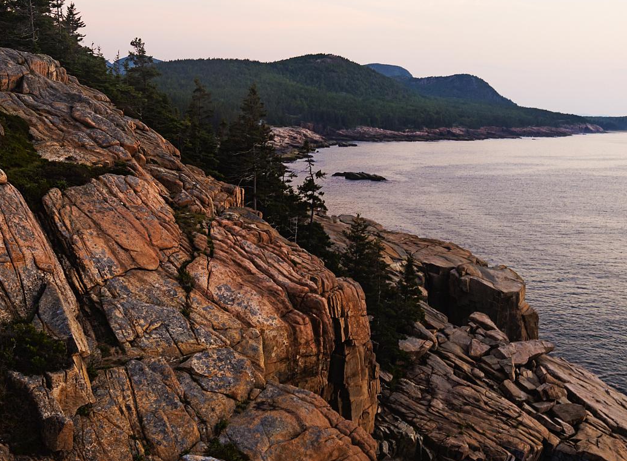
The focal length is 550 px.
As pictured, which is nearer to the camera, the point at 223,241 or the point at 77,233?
the point at 77,233

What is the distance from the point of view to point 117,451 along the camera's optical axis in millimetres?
17778

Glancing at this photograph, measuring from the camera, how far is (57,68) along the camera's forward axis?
1613 inches

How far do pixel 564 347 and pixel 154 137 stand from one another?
41.5 m

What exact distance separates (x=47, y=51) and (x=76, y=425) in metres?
55.8

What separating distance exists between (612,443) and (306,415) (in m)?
20.1

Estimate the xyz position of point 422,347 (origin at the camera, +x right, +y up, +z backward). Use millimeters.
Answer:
(7462, -7923, -36674)

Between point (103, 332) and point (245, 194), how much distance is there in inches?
1383

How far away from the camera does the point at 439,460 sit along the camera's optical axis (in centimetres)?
2748

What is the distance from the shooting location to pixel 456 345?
3911 cm

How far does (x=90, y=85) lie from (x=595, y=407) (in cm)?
5320

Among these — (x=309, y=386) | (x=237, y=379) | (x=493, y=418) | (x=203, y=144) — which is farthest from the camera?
(x=203, y=144)

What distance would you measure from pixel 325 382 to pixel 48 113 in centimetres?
2263

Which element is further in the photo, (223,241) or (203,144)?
(203,144)

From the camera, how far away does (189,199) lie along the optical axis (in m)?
29.9

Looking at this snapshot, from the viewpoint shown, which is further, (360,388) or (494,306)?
(494,306)

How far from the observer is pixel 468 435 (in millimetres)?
28777

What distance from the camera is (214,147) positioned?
199ft

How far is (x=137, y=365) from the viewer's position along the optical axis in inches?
787

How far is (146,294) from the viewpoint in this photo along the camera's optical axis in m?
22.7

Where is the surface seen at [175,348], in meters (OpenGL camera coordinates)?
(-5.25, -4.57, -21.39)

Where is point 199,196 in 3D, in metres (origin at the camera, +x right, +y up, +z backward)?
(-6.32, 1.93, -31.00)

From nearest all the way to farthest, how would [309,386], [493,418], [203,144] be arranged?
[309,386]
[493,418]
[203,144]
